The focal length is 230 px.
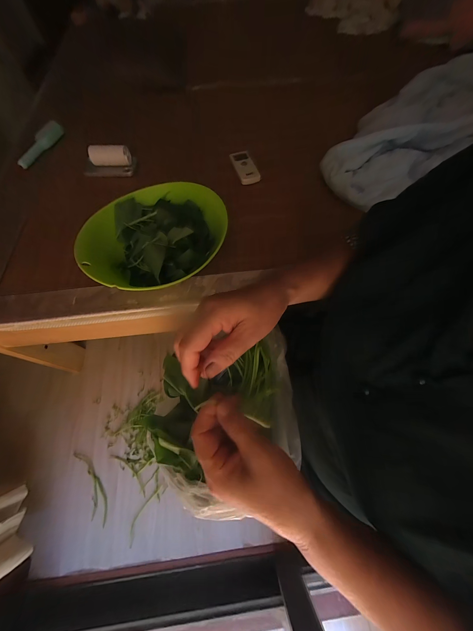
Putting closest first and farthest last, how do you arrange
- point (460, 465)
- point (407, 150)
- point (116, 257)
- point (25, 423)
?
point (460, 465), point (116, 257), point (407, 150), point (25, 423)

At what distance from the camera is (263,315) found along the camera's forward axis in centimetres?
22.3

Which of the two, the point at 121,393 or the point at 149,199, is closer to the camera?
the point at 149,199

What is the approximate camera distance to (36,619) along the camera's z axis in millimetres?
590

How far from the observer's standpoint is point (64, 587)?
0.65m

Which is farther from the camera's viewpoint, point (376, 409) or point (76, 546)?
point (76, 546)

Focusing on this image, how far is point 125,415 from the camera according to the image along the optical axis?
829mm

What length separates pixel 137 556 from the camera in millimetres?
653

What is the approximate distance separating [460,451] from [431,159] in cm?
66.3

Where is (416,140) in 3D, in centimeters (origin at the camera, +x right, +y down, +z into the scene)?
(44.9, -43.7, 56.6)

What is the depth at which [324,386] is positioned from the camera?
1.051 ft

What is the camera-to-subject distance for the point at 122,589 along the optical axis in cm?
67.4

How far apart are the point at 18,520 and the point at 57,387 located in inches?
18.42

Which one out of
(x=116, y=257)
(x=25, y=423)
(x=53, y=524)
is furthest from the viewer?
(x=25, y=423)

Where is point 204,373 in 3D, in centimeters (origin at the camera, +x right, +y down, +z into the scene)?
(-2.9, 5.2, 20.4)

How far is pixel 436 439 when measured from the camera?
0.631ft

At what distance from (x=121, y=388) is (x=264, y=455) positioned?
2.736ft

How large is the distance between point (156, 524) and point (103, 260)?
0.77 meters

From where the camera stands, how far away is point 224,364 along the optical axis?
209mm

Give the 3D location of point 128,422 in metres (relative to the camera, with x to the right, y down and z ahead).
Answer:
(-0.385, 0.382, 0.806)

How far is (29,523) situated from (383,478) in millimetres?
1045

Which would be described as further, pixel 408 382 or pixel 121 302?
pixel 121 302

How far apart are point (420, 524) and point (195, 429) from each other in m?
0.20
